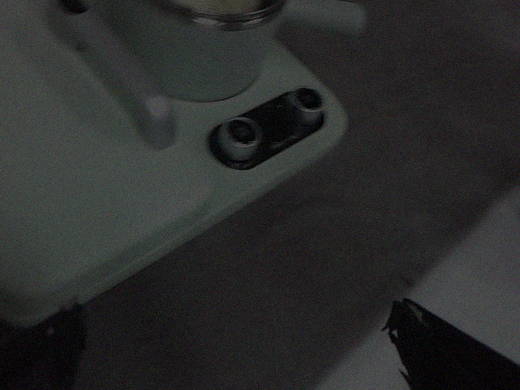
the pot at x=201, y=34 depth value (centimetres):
36.2
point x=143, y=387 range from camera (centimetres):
34.4
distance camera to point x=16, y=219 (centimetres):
29.2
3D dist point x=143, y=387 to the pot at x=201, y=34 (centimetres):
26.1
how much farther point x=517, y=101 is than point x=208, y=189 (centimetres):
32.8
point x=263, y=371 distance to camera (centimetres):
37.5
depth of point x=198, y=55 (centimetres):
38.1
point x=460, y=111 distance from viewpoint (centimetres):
62.5
